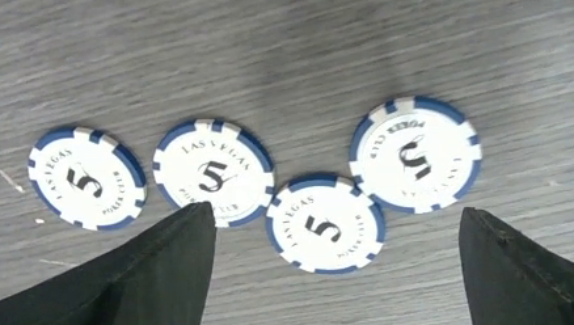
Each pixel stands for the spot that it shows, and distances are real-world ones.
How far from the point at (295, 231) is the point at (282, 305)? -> Approx. 1.5 in.
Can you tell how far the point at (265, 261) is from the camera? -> Approx. 8.1 in.
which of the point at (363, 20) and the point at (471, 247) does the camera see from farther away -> The point at (363, 20).
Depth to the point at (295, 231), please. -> Approx. 7.6 in.
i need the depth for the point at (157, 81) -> Approx. 6.9 in.
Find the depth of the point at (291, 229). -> Approx. 7.6 in.
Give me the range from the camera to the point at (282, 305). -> Approx. 8.5 in.
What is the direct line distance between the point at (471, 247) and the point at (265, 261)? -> Approx. 3.7 in.
